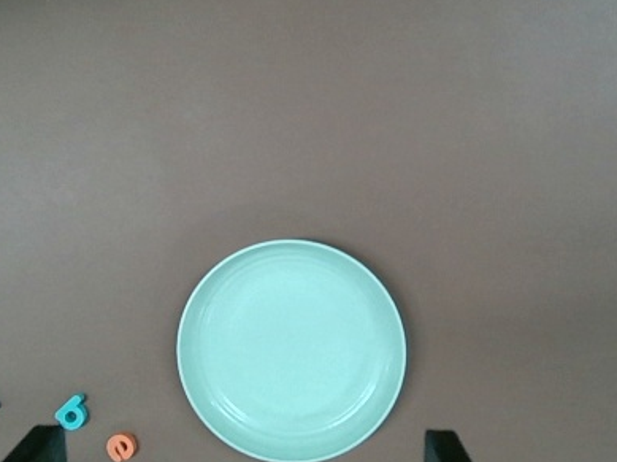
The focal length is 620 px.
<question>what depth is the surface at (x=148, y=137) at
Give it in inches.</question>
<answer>Approx. 21.4 inches.</answer>
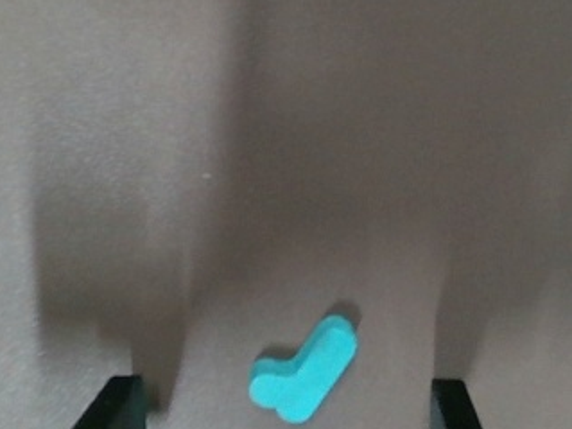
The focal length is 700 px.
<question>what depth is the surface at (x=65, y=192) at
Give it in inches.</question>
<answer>Approx. 6.2 inches.</answer>
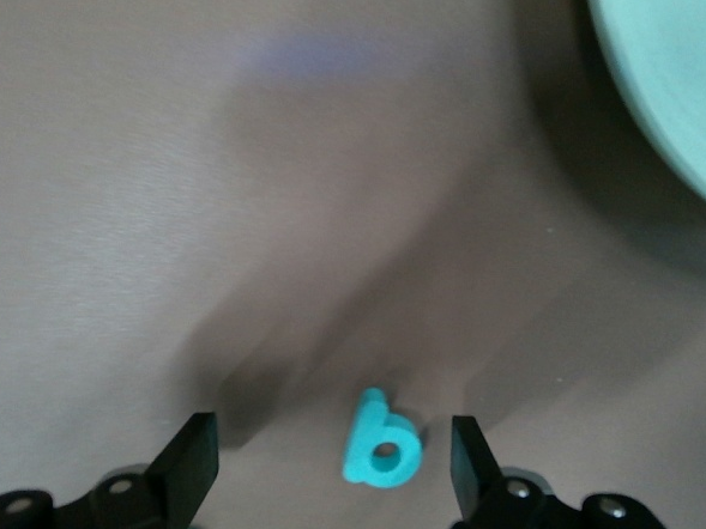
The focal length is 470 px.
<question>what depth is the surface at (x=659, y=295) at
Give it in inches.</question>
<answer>Approx. 5.9 inches.</answer>
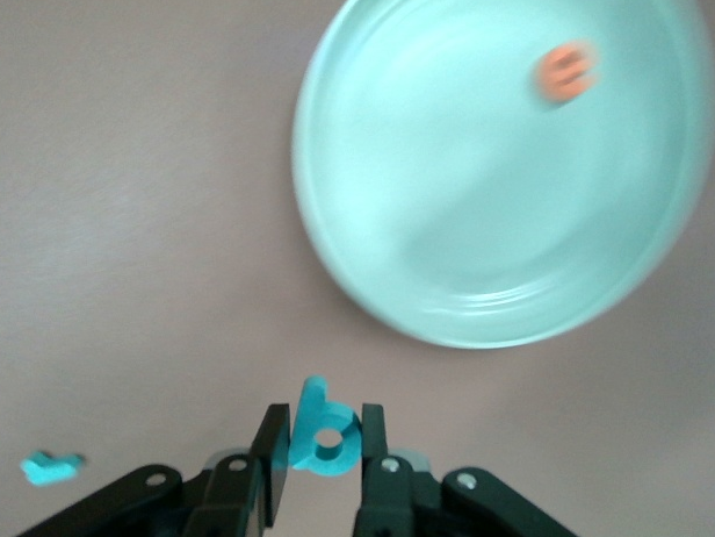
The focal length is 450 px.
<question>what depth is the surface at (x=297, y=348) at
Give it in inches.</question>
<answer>Approx. 10.0 inches.</answer>
